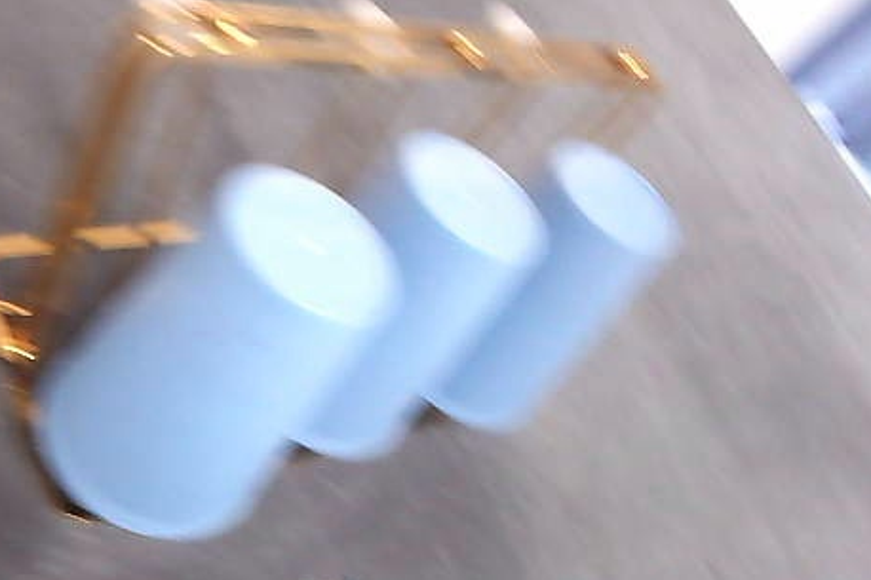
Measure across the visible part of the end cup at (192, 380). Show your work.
True size ≈ 13.0 cm
Edges: (93, 513), (334, 192)
Size in the image = sqrt((334 - 93)^2 + (513 - 192)^2) = 401 px
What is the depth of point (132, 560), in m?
0.333
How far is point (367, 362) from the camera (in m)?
0.312
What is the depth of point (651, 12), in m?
0.829
